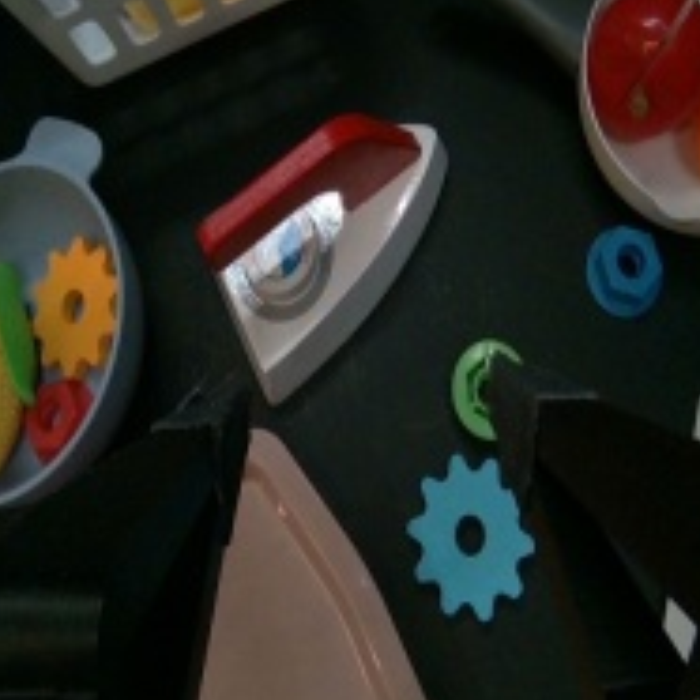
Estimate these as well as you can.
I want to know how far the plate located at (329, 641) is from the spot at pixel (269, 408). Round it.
About 9 cm.
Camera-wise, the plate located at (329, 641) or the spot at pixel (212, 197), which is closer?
The plate located at (329, 641).
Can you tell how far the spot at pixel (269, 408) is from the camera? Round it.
About 29 cm.
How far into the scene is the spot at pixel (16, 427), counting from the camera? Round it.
About 28 cm.
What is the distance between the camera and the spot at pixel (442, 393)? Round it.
About 28 cm.
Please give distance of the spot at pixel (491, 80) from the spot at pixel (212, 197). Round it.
About 16 cm.
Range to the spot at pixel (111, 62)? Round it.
About 32 cm.
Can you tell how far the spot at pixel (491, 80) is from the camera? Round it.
About 31 cm.
